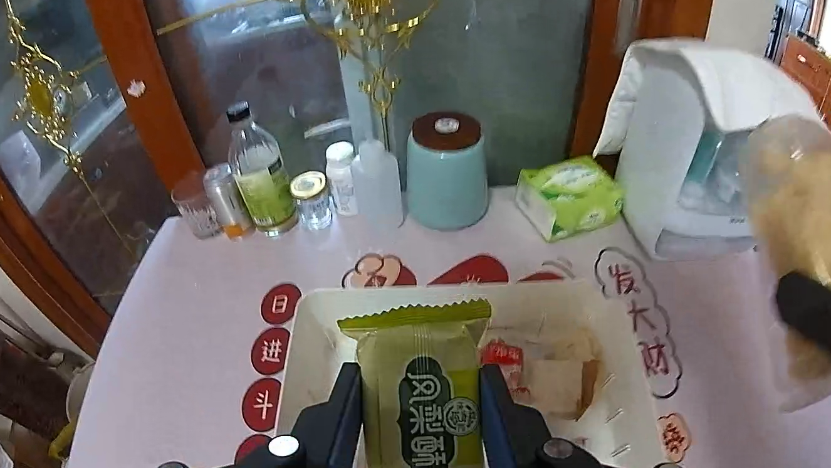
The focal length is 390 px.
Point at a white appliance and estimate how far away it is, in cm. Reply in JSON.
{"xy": [686, 105], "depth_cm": 31.1}
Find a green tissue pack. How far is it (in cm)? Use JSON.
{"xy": [571, 196], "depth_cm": 46.9}
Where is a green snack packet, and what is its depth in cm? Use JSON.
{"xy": [418, 357], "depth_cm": 11.2}
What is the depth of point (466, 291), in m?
0.362
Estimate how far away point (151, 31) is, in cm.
35.5
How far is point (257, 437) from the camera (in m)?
0.359
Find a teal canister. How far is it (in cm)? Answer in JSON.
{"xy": [446, 157], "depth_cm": 44.3}
